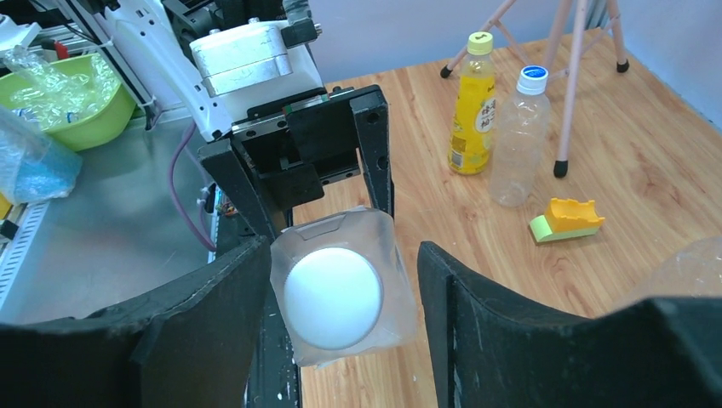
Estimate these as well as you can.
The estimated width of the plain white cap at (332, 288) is 4 cm.
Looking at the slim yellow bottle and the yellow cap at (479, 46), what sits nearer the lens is the yellow cap.
